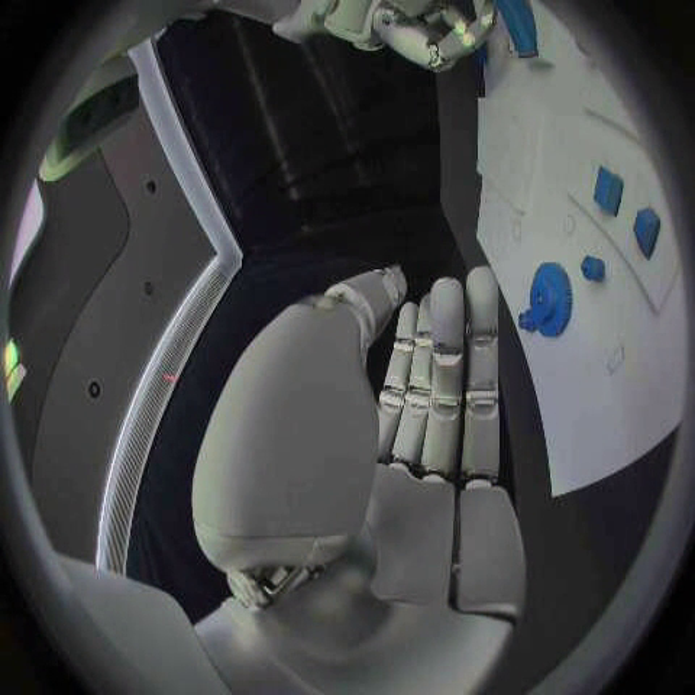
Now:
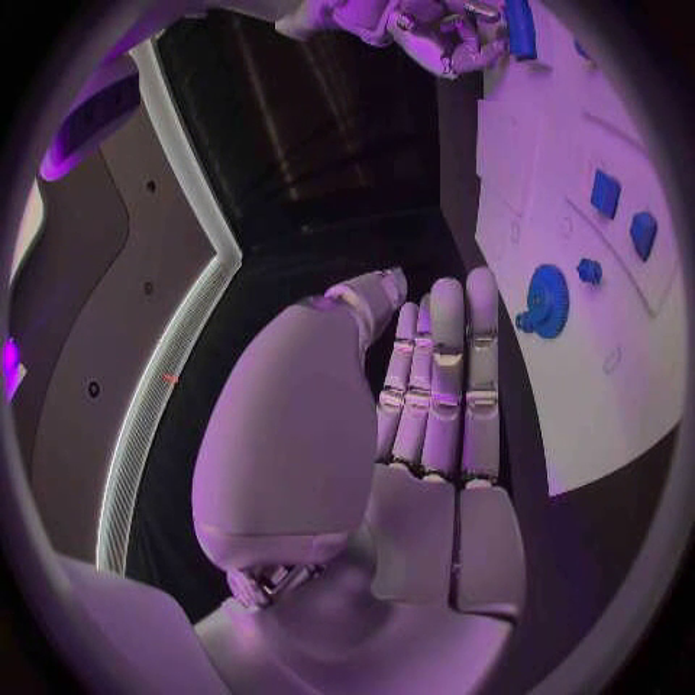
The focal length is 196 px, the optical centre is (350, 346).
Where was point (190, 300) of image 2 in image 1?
[190, 300]
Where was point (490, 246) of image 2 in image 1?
[491, 245]
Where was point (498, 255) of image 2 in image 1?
[500, 254]
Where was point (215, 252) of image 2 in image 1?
[215, 252]
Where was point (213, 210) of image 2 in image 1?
[213, 210]
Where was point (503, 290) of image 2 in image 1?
[504, 289]
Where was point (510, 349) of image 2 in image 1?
[511, 348]
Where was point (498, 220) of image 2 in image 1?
[499, 219]
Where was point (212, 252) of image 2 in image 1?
[212, 252]
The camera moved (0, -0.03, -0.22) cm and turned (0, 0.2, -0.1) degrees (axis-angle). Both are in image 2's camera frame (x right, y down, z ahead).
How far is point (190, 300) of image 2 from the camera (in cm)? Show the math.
Same point in image 1: (190, 300)
Lens distortion: too large to triangulate
Estimated depth ≈ 124.3 cm
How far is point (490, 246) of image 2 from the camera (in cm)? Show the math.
Same point in image 1: (491, 245)
Lens distortion: too large to triangulate
Estimated depth ≈ 27.4 cm
